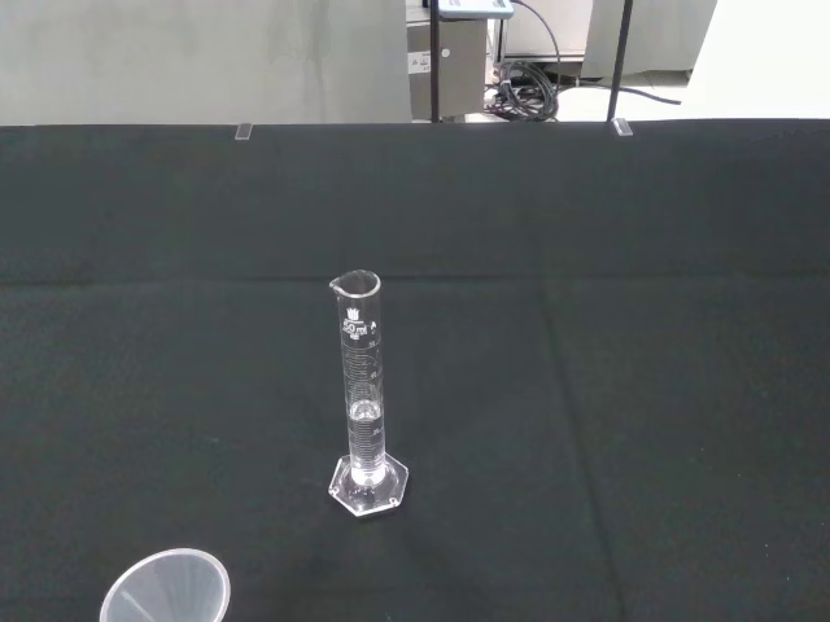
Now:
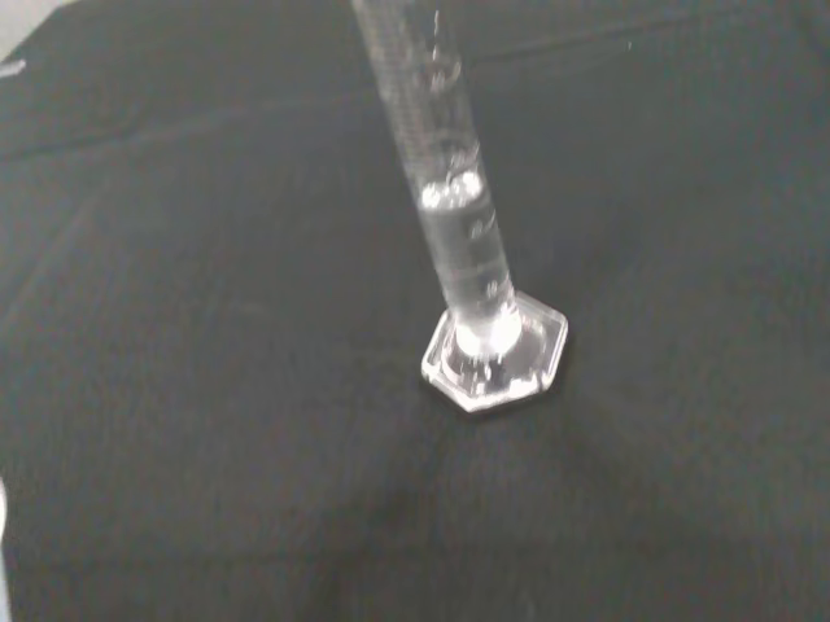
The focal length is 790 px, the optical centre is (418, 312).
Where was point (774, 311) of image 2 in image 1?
[509, 472]
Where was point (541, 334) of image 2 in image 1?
[395, 477]
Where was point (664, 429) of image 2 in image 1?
[453, 532]
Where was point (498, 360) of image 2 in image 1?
[371, 489]
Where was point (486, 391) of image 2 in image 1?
[365, 506]
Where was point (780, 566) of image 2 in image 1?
[498, 600]
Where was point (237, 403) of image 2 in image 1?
[214, 502]
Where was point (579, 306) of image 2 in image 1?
[414, 458]
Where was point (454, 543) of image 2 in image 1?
[350, 588]
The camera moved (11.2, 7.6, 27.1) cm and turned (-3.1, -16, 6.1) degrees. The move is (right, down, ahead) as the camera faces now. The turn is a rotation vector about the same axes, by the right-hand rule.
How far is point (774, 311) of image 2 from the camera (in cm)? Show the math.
Same point in image 1: (509, 472)
Lens distortion: small
Without the rotation = (509, 472) rotated by (3.1, 16, -6.1) degrees = (760, 415)
Parallax in y = 415 - 311 = 104 px
Pixels from centre = 415 - 312 = 103 px
Depth = (focal length * move down - pixels from centre * move ahead) / parallax = (790 * 7.6 - 103 * 27.1) / 104 = (6004 - 2791.3) / 104 = 3212.7 / 104 = 30.9 cm
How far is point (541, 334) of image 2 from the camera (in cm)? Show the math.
Same point in image 1: (395, 477)
Lens distortion: small
Without the rotation = (395, 477) rotated by (3.1, 16, -6.1) degrees = (635, 427)
Parallax in x = 635 - 541 = 94 px
Pixels from centre = 635 - 418 = 217 px
Depth = (focal length * move right - pixels from centre * move ahead) / parallax = (790 * 11.2 - 217 * 27.1) / 94 = (8848 - 5880.7) / 94 = 2967.3 / 94 = 31.6 cm
